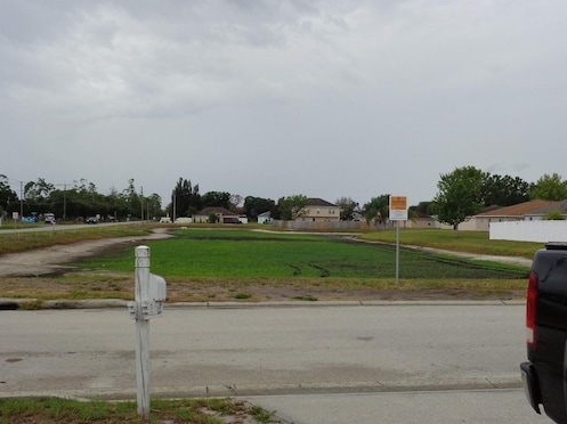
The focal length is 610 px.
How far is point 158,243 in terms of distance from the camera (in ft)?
158

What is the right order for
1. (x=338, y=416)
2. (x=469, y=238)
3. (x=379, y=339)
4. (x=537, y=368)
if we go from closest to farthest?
(x=537, y=368), (x=338, y=416), (x=379, y=339), (x=469, y=238)

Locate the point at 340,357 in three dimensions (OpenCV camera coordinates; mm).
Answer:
(778, 1983, 8238)

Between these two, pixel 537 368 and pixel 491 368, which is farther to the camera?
pixel 491 368

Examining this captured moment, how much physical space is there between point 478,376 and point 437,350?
5.17 feet

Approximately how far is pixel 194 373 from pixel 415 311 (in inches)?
254

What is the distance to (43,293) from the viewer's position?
47.5 feet

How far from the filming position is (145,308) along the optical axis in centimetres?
520

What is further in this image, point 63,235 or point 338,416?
point 63,235

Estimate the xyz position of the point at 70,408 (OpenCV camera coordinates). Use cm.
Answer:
(-187, 173, 542)

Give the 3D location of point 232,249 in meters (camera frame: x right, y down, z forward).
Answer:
(-3.41, 2.49, 40.81)

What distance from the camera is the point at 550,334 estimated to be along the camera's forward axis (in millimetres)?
3455

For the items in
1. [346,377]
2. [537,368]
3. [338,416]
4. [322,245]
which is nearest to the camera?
[537,368]

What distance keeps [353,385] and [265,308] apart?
6.52 meters

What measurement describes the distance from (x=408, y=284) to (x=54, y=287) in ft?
31.7

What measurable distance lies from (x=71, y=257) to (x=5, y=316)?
801 inches

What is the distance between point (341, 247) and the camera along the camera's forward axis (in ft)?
153

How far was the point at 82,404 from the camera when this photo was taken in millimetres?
5633

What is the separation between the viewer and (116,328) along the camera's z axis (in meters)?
10.4

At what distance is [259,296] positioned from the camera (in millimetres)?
14331

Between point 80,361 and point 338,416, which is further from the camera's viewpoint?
point 80,361

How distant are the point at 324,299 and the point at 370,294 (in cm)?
154

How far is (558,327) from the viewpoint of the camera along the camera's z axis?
337 centimetres
